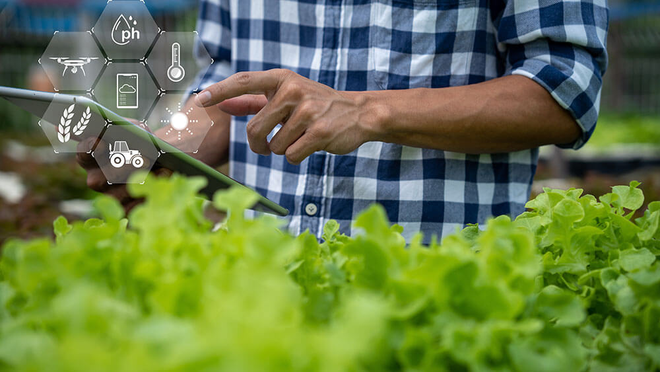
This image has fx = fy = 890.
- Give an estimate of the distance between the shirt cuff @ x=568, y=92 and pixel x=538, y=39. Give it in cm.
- 8 centimetres
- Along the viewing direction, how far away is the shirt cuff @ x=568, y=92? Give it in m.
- 1.04 metres
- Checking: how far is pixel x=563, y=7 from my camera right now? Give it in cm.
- 104 centimetres
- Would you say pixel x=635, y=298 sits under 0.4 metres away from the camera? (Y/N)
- N
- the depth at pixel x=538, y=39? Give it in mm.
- 1066 millimetres
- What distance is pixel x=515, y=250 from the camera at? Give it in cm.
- 68 centimetres
